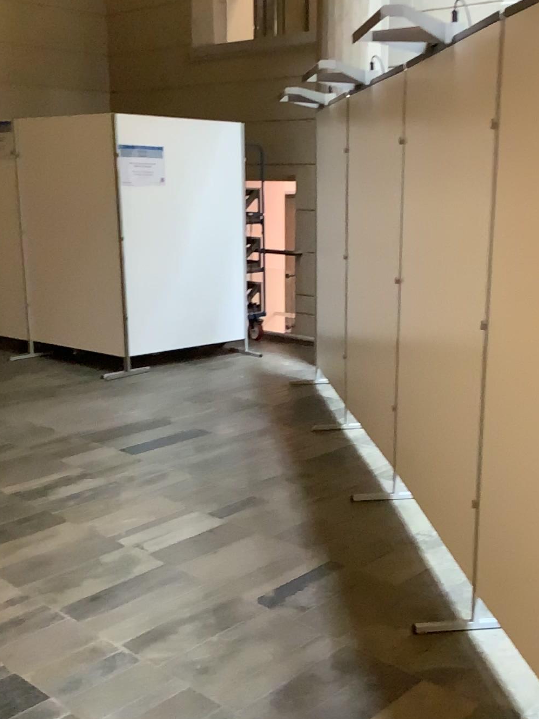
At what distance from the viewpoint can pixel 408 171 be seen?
366 cm

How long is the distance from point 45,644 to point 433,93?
7.80 ft

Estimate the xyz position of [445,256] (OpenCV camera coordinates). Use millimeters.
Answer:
(639, -372, 3132)

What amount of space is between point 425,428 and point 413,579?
23.7 inches

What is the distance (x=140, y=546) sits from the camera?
3.60m

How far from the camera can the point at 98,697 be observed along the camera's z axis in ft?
8.32

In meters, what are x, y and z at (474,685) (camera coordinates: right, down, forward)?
(0.62, 0.98, 2.56)

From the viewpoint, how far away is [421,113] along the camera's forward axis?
345cm

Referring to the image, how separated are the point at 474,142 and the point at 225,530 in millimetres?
1938

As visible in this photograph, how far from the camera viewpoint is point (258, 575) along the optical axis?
131 inches

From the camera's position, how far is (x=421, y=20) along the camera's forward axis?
9.94 ft

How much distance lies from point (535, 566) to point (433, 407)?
3.51 ft

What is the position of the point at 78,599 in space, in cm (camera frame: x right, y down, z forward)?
(-69, 87, 314)

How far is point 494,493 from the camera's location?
8.71 feet

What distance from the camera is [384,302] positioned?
4.18 meters

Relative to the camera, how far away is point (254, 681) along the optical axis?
261 centimetres
